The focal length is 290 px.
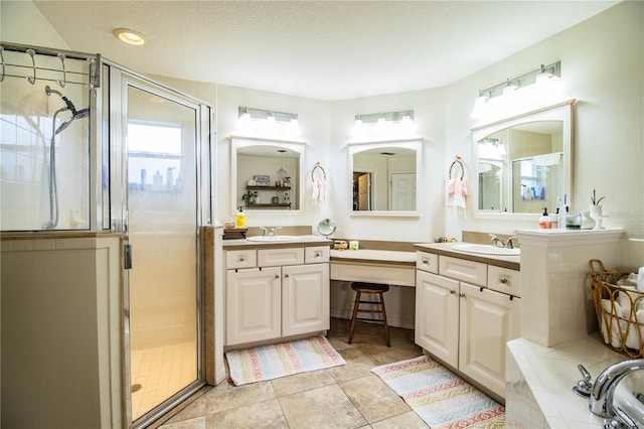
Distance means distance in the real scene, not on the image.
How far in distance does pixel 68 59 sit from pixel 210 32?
855 mm

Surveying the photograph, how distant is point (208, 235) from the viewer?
1.91m

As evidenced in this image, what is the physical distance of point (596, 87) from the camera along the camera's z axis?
5.47ft

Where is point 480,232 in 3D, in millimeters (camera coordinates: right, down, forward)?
(1296, 144, 2365)

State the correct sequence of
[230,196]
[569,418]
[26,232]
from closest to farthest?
[569,418] → [26,232] → [230,196]

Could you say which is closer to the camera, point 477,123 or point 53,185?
point 53,185

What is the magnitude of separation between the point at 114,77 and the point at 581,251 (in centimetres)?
236

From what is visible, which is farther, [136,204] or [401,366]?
[401,366]

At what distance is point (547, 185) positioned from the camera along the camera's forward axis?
192 cm

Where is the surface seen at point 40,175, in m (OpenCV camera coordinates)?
(-1.41, -0.19, 1.45)

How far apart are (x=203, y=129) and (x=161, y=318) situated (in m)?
1.27

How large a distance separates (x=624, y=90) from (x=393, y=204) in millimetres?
1666

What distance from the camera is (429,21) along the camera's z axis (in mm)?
1746

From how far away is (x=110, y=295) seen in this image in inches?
51.0

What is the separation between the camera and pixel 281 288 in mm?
2367

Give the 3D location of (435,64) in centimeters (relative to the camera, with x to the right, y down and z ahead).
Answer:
(89, -117, 227)

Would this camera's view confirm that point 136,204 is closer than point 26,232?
No

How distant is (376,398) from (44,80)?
8.20ft

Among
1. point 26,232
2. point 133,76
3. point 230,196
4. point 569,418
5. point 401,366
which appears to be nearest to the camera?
point 569,418

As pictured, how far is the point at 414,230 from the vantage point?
2.77 meters

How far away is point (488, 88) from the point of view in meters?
2.30

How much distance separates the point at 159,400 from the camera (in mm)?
1645

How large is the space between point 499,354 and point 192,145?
7.45ft
